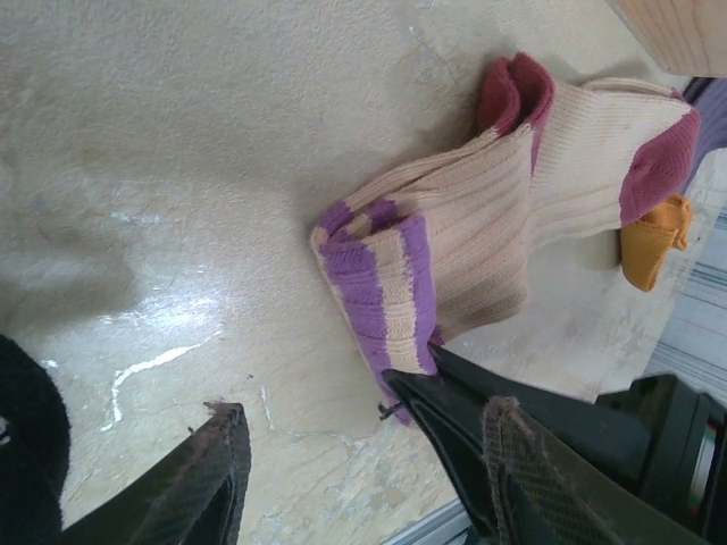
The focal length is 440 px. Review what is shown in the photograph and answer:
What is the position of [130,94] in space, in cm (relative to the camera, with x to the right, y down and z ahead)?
(-4.9, -3.7, 9.3)

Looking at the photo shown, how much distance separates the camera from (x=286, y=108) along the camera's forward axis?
0.118m

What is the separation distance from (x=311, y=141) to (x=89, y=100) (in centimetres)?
5.6

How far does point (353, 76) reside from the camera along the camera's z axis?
127 millimetres

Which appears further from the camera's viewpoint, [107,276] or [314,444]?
[314,444]

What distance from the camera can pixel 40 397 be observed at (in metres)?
0.101

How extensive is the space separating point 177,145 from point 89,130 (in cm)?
1.8

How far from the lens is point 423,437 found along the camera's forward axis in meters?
0.239

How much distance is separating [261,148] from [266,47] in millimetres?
24

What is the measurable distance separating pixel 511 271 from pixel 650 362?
1.834 feet

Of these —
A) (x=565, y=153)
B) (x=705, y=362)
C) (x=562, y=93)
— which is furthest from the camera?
(x=705, y=362)

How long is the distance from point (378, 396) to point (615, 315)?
29.2 cm

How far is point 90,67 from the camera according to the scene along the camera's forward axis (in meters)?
0.087

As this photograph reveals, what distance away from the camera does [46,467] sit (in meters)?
0.103

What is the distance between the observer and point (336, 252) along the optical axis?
125 millimetres

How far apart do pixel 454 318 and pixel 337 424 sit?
66 millimetres

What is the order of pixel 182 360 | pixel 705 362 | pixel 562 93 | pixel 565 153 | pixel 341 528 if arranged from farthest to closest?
pixel 705 362, pixel 341 528, pixel 565 153, pixel 562 93, pixel 182 360

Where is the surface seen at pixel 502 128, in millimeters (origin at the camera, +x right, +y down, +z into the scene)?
(47, -46, 144)

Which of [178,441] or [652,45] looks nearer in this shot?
[178,441]

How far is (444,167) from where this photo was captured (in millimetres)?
146

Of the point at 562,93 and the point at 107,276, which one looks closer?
the point at 107,276

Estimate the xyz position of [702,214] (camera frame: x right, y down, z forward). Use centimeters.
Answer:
(36.0, -5.8, 45.9)

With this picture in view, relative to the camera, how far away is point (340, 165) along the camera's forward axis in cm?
13.6
